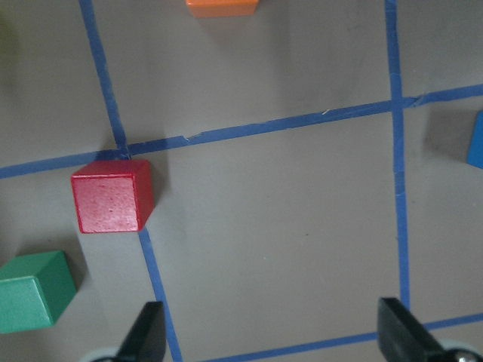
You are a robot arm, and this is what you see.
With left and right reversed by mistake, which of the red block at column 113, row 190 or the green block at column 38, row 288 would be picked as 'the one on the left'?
the red block
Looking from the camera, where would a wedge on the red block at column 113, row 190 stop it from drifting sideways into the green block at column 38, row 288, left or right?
left
